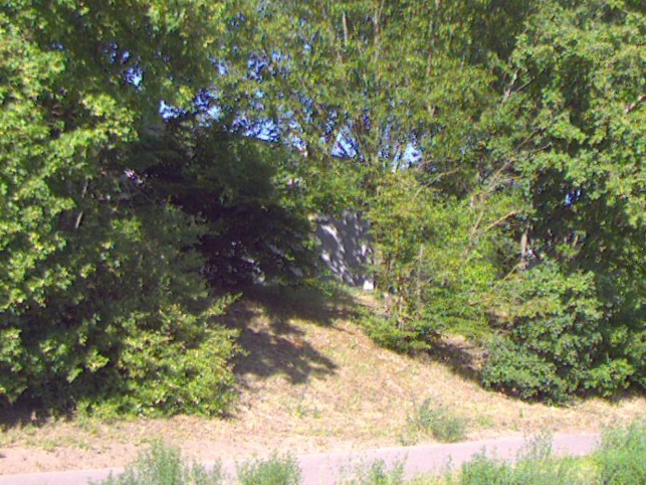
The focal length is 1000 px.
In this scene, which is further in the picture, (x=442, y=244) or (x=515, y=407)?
(x=442, y=244)

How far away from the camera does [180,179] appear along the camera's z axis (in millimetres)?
16486

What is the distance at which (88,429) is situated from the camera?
11.3 m

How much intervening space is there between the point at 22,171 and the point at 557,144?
10.6 m

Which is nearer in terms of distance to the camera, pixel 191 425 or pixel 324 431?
pixel 191 425

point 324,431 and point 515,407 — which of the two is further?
point 515,407

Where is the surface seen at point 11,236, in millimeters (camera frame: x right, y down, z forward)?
(-3231, -65, 10150)

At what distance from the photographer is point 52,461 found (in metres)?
10.1

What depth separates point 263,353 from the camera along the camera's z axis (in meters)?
15.9

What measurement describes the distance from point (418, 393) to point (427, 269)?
591cm

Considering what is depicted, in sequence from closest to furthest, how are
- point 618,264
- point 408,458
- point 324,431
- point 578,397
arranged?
point 408,458 < point 324,431 < point 578,397 < point 618,264

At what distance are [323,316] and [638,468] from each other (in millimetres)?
9136

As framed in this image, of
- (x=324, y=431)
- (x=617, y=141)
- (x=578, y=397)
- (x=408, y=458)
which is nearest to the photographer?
(x=408, y=458)

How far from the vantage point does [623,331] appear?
1959cm

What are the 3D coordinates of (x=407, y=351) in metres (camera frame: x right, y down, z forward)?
(1.54, 1.96, 18.57)

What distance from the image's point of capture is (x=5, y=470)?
31.4ft

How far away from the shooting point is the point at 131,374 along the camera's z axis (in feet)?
41.0

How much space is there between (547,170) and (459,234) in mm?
3400

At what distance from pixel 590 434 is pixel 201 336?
22.5ft

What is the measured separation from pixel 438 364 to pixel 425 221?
3.25m

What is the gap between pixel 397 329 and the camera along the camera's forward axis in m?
18.2

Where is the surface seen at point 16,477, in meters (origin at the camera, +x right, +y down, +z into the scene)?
(-2.91, 2.14, 9.10)

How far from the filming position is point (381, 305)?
65.4ft
